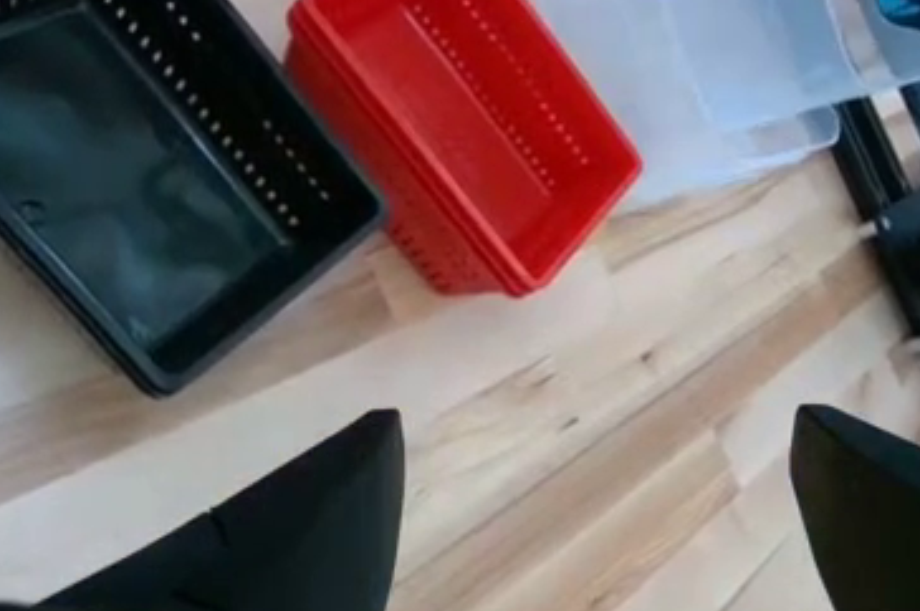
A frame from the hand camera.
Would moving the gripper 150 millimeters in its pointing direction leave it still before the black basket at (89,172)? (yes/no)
Yes.

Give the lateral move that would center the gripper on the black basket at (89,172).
It comes to 17.9 centimeters to the left.

